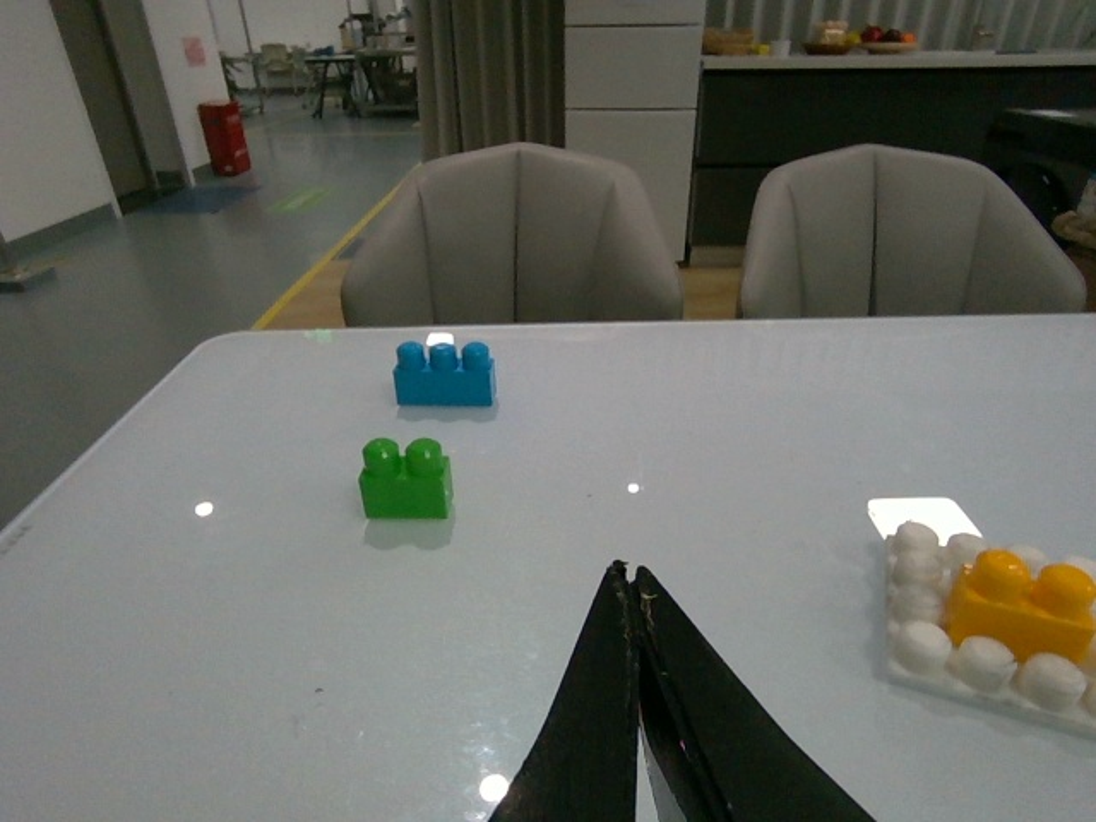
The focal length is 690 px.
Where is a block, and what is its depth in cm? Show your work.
Location: (408, 487)
Endpoints: (360, 478), (451, 478)
Apparent span = 451 - 360 = 91 px
True span ~ 6.7 cm
Depth = focal length * true span / apparent span = 690 * 6.7 / 91 = 50.8 cm
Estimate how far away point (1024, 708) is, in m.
0.368
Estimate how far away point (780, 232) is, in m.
0.977
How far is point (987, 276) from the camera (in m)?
0.974
